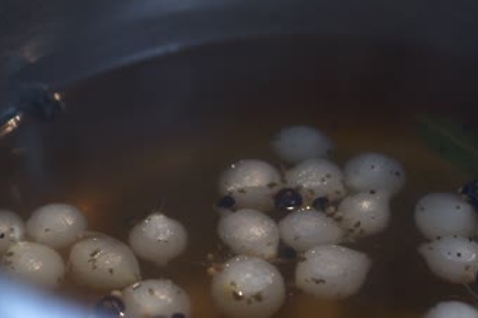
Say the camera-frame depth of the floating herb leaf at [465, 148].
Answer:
510 millimetres
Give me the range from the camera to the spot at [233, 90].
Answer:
542 millimetres
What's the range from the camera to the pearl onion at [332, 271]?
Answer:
461 millimetres
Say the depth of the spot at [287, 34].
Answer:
568 millimetres
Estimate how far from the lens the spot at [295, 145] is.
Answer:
506 millimetres
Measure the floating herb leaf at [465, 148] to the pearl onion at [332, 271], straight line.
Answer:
82 millimetres
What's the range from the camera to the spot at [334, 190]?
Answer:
488 millimetres
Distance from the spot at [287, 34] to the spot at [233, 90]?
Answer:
41 millimetres
